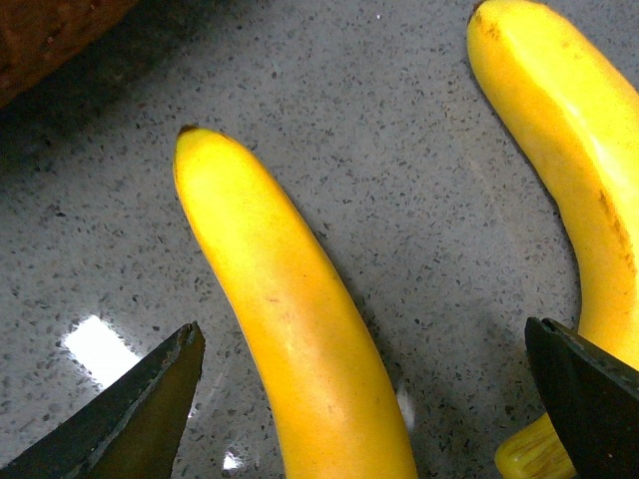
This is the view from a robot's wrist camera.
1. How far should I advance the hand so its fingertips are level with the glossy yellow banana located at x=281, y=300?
The glossy yellow banana located at x=281, y=300 is 0.011 m ahead.
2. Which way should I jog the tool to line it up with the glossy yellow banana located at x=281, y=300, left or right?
Left, I think.
